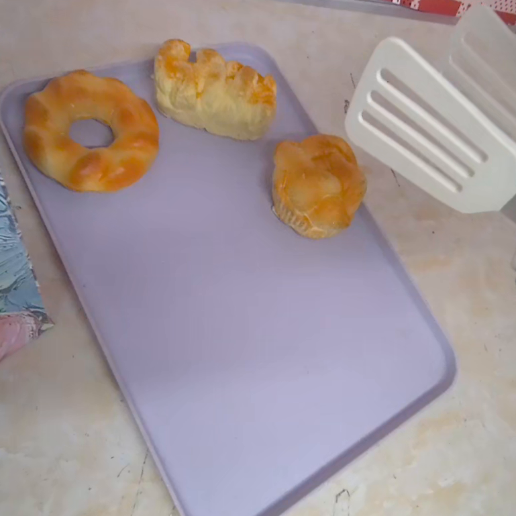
Input: Tell me how far it is between the round bun @ column 319, row 185 and the lilac tray @ column 238, row 341.
Output: 13.8 centimeters
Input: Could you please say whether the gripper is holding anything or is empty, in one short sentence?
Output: The gripper is empty.
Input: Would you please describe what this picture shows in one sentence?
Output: A purple tray holding three bread-like items, one of them ring-shaped, lies on a pale marbled surface, with a white slotted gripper reaching in from the right.
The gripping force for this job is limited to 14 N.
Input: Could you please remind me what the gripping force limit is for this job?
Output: 14 N
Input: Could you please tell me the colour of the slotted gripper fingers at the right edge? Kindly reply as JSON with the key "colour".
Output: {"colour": "white"}
Input: the round bun @ column 319, row 185, width
Output: 7.9 centimeters
